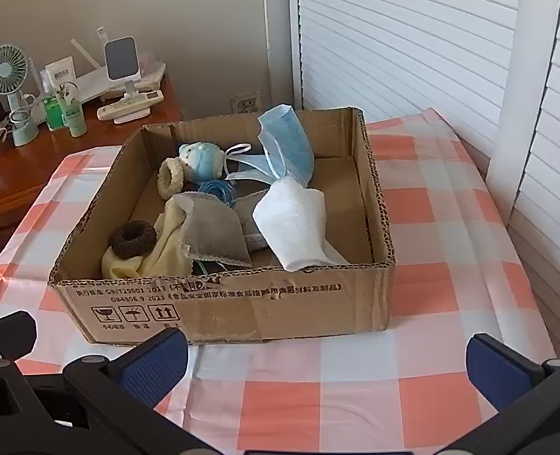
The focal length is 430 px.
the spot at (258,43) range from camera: 107.2cm.
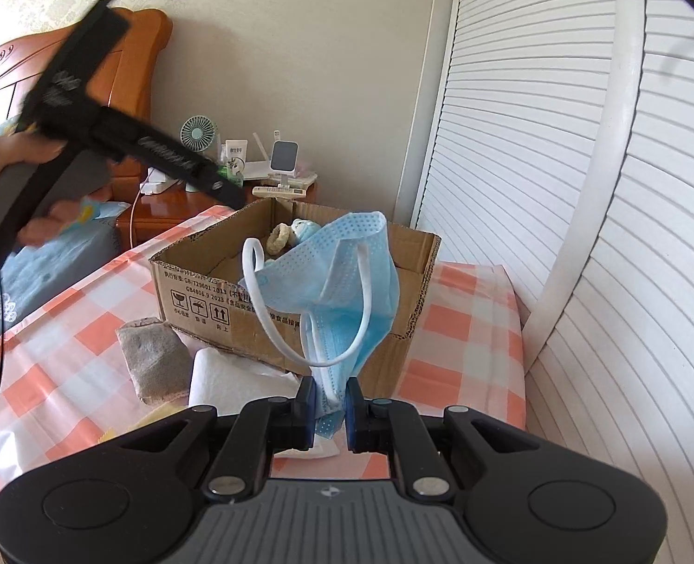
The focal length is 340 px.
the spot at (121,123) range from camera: 15.6cm.
